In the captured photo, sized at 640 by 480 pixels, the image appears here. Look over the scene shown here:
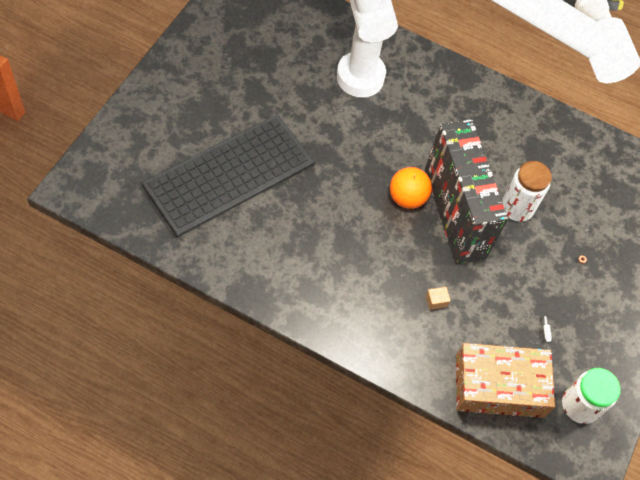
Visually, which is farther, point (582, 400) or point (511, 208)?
point (511, 208)

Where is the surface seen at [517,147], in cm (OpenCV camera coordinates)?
(39.1, -18.3, 184.2)

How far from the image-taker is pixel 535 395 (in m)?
1.539

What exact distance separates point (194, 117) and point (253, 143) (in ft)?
0.440

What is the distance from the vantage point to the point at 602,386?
4.964ft

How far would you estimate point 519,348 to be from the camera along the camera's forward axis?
1.575 metres

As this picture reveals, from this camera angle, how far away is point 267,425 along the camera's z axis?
2.173 metres

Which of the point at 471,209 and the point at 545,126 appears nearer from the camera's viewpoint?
the point at 471,209

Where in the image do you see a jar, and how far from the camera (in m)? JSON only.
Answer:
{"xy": [526, 190], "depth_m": 1.670}

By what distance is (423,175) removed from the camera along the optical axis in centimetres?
171.3

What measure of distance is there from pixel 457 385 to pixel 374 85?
0.623m

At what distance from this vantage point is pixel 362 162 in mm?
1794

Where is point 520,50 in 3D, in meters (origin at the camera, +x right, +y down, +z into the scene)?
(0.597, -0.564, 2.768)

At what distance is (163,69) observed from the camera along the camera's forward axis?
1.855 meters

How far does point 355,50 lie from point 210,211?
1.374ft

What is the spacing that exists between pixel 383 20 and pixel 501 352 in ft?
2.050

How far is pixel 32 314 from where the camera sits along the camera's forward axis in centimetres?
225.0

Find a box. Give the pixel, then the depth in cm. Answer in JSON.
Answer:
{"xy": [504, 380], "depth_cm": 154.6}

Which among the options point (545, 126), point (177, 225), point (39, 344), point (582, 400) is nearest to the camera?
point (582, 400)
